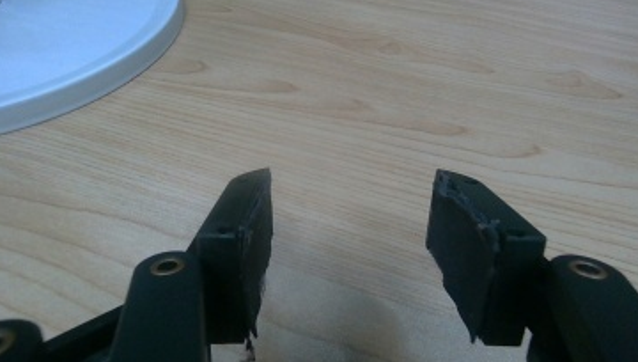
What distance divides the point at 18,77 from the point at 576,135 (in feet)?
0.843

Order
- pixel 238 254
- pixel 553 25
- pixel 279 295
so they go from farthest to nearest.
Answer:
pixel 553 25, pixel 279 295, pixel 238 254

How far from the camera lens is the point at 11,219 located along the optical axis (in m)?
0.132

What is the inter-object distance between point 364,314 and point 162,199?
0.274ft

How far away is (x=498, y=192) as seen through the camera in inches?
6.13

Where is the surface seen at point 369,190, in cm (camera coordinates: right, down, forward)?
(2.0, 0.4, 15.2)

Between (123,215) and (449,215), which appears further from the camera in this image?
(123,215)

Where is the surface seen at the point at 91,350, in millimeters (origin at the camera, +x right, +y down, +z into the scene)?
(-38, 28, 63)

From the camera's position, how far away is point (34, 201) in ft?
0.451

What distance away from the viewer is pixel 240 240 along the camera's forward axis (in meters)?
0.070

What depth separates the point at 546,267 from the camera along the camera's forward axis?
7.0cm

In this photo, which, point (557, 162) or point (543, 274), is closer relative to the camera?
point (543, 274)

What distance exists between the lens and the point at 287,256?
130 millimetres

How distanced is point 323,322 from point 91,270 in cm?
7.6

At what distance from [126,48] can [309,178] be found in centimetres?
11.5

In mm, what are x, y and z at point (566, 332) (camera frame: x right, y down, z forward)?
(38, 24, 60)

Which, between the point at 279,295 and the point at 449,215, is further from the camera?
the point at 279,295

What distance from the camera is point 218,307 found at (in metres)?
0.073

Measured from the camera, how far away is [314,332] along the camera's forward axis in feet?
0.374

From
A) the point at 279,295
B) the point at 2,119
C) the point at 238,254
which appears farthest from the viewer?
the point at 2,119

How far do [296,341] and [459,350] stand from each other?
0.159 feet

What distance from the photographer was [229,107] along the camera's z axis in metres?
0.179

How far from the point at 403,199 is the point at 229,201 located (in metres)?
0.084
